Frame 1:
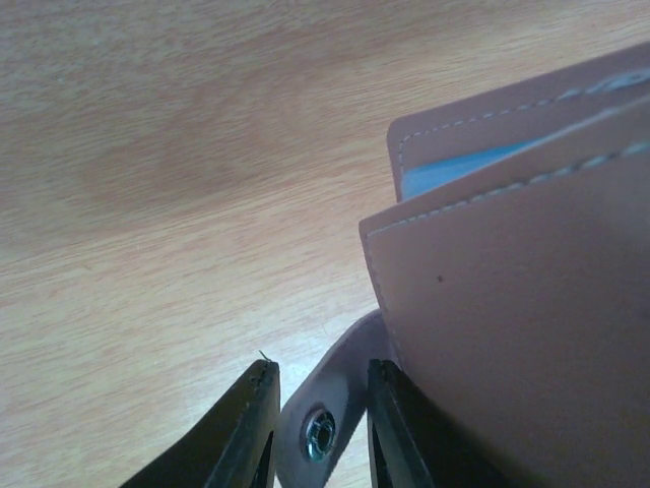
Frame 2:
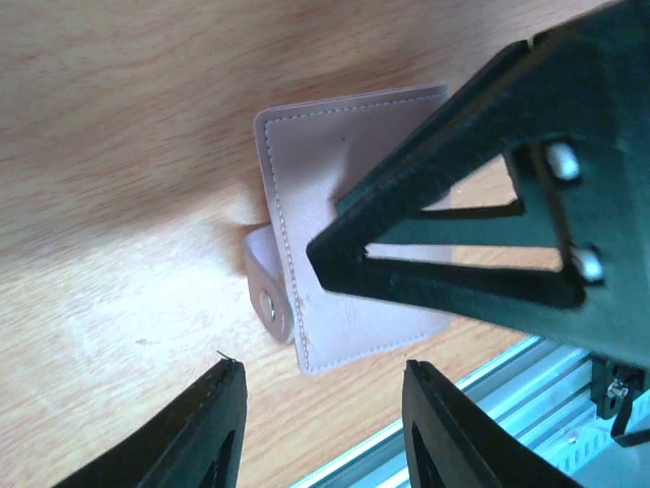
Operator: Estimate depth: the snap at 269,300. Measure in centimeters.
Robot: ~11.5 cm
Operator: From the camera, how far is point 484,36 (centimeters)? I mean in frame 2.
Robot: ~16.2 cm
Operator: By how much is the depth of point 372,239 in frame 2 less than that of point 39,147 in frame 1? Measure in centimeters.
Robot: 4.7 cm
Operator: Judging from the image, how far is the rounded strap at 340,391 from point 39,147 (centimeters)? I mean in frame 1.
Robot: ~13.9 cm
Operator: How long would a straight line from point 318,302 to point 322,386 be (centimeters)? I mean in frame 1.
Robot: ~8.7 cm
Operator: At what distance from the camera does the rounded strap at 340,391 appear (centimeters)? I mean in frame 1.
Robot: ~9.2 cm
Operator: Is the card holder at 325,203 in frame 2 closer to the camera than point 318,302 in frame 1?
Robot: yes
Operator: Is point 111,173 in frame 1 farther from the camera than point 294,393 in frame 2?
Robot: no
